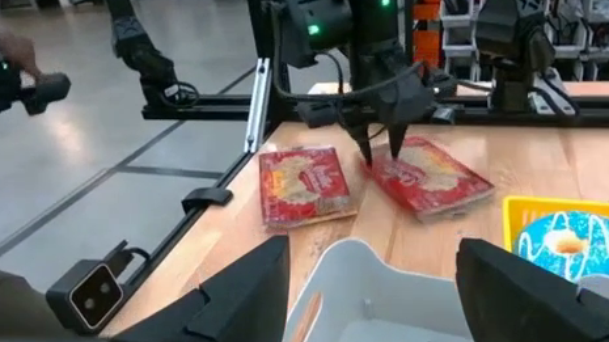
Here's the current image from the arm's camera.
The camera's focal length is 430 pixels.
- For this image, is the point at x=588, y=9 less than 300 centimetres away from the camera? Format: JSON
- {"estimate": true}
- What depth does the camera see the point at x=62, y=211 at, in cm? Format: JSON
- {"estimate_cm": 216.4}
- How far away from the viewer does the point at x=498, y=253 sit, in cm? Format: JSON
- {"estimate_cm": 8.9}
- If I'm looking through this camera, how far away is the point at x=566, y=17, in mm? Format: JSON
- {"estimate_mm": 1835}
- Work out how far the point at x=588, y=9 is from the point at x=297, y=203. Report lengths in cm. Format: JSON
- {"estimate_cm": 191.8}
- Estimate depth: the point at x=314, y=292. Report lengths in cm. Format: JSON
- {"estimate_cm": 28.5}
